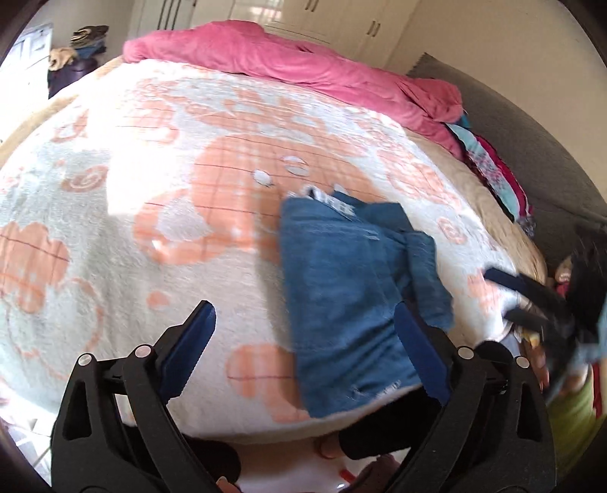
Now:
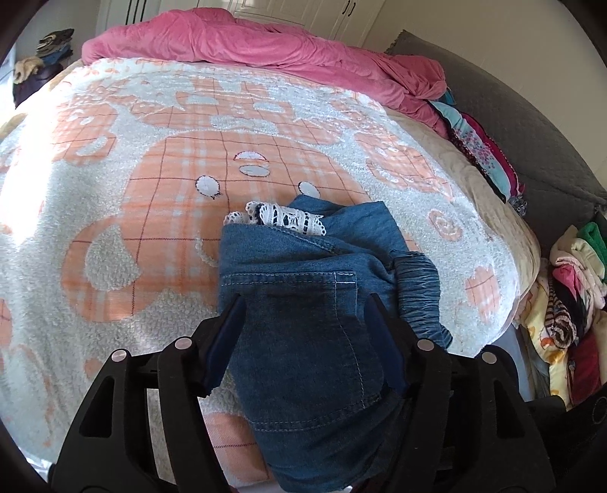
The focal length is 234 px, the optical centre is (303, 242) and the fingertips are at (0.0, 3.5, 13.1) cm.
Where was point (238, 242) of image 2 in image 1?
[298, 208]
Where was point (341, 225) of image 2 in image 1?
[366, 214]
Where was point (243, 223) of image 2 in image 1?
[302, 197]
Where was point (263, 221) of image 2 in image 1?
[316, 198]
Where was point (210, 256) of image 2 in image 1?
[268, 226]
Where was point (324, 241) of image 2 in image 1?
[357, 219]
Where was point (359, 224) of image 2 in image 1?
[380, 216]
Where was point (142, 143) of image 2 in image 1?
[203, 137]
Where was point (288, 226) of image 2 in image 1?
[332, 206]
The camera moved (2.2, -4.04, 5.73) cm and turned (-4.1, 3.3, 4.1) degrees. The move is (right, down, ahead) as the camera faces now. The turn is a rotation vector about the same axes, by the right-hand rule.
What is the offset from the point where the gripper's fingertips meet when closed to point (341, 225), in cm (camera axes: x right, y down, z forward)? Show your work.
Match in image 1: (366, 214)
Lens distortion: small
With the camera's turn undone = (366, 214) rotated by (4.1, -3.3, -4.1) degrees = (350, 193)
Disparity in y = 193 - 225 = -32 px
Pixels from centre = 193 - 242 = -49 px
Depth = (focal length * move down - pixels from centre * move ahead) / disparity = (234 * (-4.04) - (-49) * 5.73) / (-32) = (-945.36 - (-280.77)) / (-32) = -664.59 / (-32) = 20.8 cm
Right of the camera = (x - centre x) * depth / focal length = (341 - 303) * 20.8 / 234 = 3.4 cm
Down from the camera = (y - centre y) * depth / focal length = (225 - 242) * 20.8 / 234 = -1.5 cm
Offset = (right, down, depth) - fingertips = (3.4, -1.5, 20.8) - (0.0, 3.5, 13.1) = (3.4, -5.0, 7.7) cm
Between the fingers? no
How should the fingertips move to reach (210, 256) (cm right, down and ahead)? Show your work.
Match in image 1: (268, 226)
Lens distortion: small
With the camera's turn undone = (268, 226) rotated by (4.1, -3.3, -4.1) degrees = (252, 212)
Disparity in y = 212 - 256 = -44 px
Pixels from centre = 212 - 242 = -30 px
Depth = (focal length * move down - pixels from centre * move ahead) / disparity = (234 * (-4.04) - (-30) * 5.73) / (-44) = (-945.36 - (-171.9)) / (-44) = -773.46 / (-44) = 17.6 cm
Right of the camera: about -7.4 cm
Down from the camera: about 1.1 cm
Offset = (right, down, depth) - fingertips = (-7.4, 1.1, 17.6) - (0.0, 3.5, 13.1) = (-7.4, -2.4, 4.5) cm
Between the fingers? no
